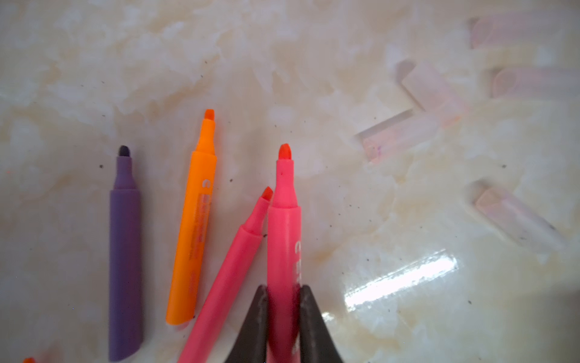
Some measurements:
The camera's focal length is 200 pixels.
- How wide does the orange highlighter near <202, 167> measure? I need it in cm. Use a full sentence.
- The true width of the orange highlighter near <202, 167> is 1.4 cm.
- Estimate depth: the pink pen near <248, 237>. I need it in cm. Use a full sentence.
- The z-distance from the camera to the pink pen near <248, 237> is 11.6 cm.
